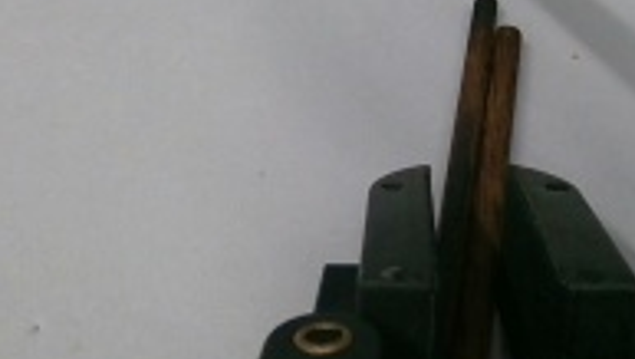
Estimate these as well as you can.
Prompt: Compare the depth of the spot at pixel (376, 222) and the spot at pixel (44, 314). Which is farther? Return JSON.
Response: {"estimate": "spot at pixel (44, 314)"}

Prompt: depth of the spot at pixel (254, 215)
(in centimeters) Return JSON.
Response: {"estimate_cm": 11.9}

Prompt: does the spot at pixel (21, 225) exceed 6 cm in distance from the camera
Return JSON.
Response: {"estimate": true}

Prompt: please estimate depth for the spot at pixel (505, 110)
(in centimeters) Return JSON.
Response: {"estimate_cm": 11.0}

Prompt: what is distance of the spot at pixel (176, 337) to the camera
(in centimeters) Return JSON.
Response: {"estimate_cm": 11.3}

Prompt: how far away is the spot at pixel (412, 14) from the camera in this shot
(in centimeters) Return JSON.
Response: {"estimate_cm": 13.0}

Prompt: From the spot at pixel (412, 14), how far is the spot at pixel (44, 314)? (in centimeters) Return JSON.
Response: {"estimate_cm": 8.1}

